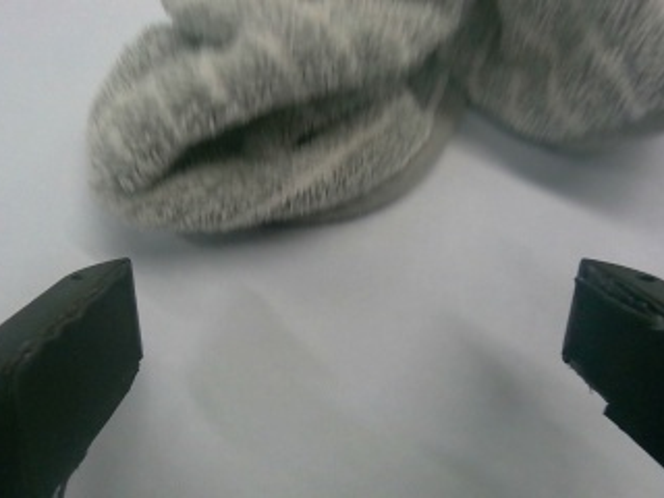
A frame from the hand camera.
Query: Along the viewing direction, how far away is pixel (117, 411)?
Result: 0.102 m.
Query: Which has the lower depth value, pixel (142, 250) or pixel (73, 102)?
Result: Pixel (142, 250).
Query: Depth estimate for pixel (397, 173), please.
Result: 0.132 m.
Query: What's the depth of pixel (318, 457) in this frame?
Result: 0.100 m.
